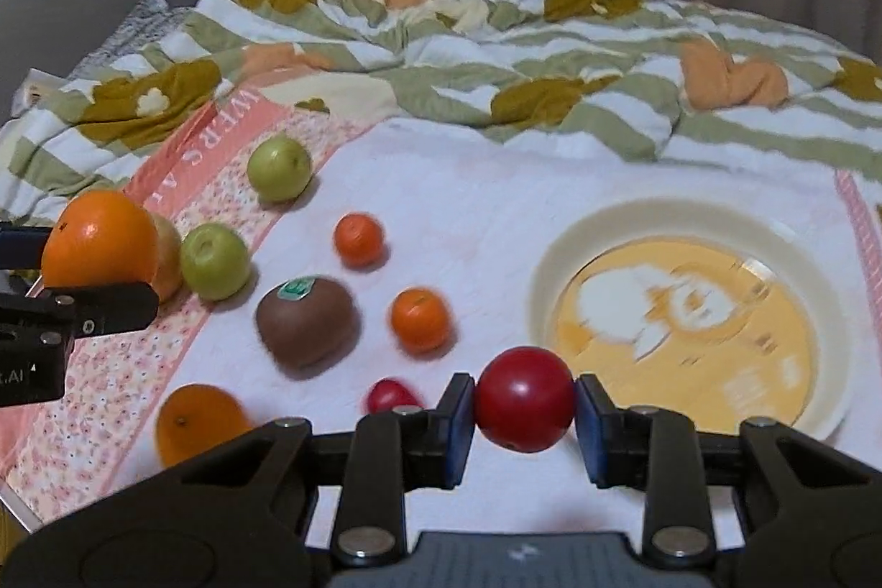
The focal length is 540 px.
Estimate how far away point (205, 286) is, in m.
0.324
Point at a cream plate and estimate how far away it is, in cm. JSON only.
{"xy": [696, 308], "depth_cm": 32.6}
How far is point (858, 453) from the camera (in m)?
0.250
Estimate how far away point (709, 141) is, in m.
0.804
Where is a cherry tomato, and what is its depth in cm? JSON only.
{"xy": [525, 393], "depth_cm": 13.7}
